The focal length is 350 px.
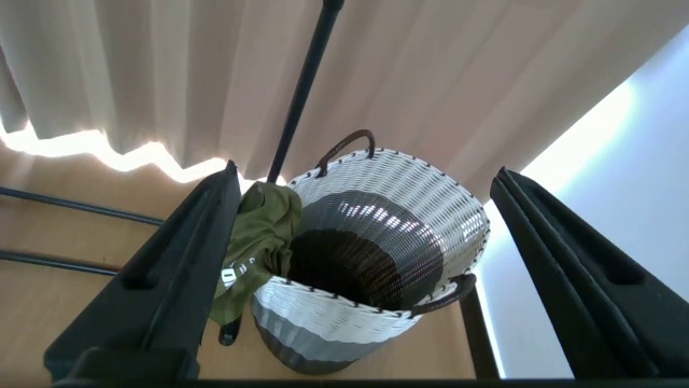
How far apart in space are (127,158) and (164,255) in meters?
0.975

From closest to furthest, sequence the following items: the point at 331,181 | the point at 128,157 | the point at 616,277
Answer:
the point at 616,277 → the point at 331,181 → the point at 128,157

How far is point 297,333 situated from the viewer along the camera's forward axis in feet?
1.906

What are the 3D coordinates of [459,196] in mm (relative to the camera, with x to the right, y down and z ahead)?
(248, 6, 752)

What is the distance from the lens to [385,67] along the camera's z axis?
836 mm

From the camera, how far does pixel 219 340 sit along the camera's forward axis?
30.15 inches

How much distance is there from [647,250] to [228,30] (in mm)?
974

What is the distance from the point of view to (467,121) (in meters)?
0.907

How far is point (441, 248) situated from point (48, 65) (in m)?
0.980

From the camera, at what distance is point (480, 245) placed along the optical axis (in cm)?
68.1

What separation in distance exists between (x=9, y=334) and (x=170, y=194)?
0.424m

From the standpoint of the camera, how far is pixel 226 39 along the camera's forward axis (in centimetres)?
75.8

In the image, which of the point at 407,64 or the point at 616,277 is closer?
the point at 616,277

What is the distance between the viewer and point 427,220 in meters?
0.800

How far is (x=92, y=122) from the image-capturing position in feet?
2.981

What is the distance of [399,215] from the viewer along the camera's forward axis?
32.82 inches

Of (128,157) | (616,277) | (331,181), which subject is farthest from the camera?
(128,157)

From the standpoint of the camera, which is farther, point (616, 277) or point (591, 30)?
point (591, 30)

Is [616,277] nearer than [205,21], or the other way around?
[616,277]

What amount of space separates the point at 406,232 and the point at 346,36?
0.476m

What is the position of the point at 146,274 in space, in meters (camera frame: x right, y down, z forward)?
(-0.070, 0.028, 0.121)

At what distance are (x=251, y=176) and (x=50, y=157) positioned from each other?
1.679ft

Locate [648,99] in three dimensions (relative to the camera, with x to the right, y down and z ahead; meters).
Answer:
(0.645, -0.200, 0.727)
